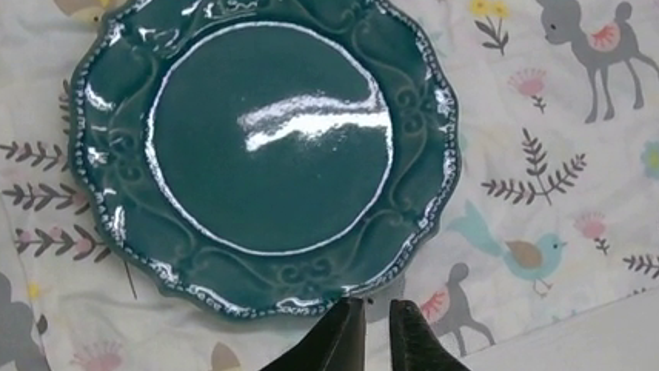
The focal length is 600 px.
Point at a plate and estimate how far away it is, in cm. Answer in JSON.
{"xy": [262, 159], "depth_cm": 33.4}
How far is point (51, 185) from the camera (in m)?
0.31
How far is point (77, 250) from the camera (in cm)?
31.2
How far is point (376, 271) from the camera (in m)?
0.33
